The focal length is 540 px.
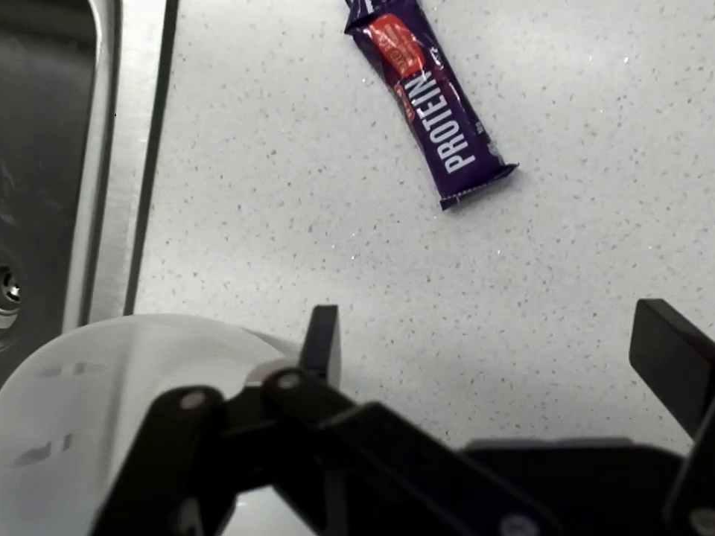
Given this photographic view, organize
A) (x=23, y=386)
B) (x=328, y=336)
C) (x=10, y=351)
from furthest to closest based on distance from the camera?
(x=10, y=351) → (x=23, y=386) → (x=328, y=336)

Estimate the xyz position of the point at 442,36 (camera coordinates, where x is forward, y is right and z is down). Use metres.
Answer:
(0.315, 0.050, -0.135)

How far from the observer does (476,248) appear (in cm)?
33.2

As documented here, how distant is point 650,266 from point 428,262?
0.133m

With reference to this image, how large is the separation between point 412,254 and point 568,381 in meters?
0.127

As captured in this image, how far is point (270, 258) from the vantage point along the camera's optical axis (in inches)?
13.92

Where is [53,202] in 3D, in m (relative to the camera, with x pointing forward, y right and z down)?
(0.374, -0.203, -0.044)

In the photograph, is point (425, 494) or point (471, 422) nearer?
point (425, 494)

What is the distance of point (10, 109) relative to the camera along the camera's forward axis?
0.371m

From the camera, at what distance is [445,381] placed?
349mm

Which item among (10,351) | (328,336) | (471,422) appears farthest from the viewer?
(10,351)

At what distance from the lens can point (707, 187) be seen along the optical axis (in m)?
0.306

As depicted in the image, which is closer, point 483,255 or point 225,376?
point 483,255

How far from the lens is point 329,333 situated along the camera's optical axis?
0.461 feet

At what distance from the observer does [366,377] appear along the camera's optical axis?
357 mm

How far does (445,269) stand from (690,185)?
0.150m

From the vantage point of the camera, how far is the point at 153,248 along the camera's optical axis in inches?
14.37

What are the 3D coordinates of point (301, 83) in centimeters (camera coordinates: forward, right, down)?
(33.2, -3.4, -11.3)

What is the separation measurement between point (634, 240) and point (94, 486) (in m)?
0.392

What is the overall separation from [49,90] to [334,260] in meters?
0.217

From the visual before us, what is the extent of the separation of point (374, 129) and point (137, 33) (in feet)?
0.517

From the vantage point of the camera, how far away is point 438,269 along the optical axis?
13.31 inches
